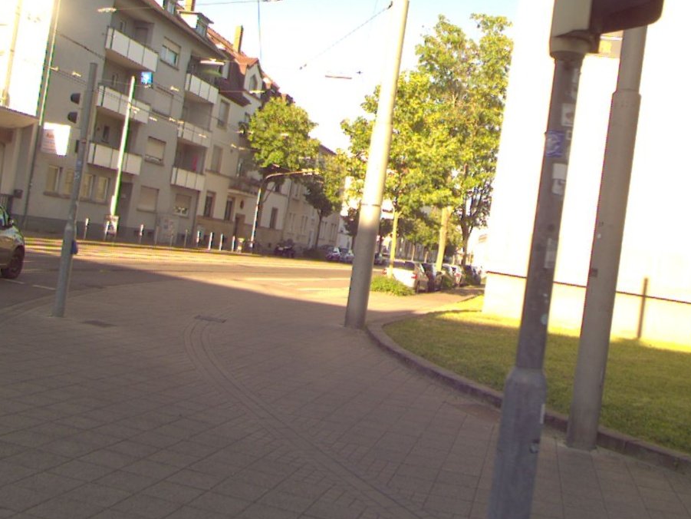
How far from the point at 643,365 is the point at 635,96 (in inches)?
323

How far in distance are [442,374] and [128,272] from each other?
1352 centimetres

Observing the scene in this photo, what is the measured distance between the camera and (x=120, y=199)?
43682 millimetres

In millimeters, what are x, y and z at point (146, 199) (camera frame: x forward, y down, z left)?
(45292, -3399, 11733)

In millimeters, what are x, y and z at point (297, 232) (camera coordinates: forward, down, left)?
(72369, -2536, 4581)

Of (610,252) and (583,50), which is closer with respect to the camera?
(583,50)

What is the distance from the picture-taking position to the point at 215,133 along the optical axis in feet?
172

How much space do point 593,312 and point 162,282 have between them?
14.5 m

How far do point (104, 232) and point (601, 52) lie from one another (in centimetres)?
3781

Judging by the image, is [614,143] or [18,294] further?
[18,294]

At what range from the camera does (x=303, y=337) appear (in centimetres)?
1271

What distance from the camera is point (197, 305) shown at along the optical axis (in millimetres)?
15289

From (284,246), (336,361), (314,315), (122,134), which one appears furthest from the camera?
(284,246)

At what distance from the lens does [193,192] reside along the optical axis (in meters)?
50.8

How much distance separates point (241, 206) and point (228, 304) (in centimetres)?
4329

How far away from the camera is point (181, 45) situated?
152 ft

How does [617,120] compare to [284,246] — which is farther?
[284,246]

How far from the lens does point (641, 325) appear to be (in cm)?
2239

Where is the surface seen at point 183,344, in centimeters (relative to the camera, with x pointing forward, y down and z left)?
(1007, 106, 210)

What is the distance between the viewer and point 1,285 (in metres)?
13.4

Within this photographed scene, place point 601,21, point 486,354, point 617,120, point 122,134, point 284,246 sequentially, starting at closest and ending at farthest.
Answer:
point 601,21
point 617,120
point 486,354
point 122,134
point 284,246

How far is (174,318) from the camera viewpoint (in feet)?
41.8

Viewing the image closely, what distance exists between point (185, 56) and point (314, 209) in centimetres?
3254
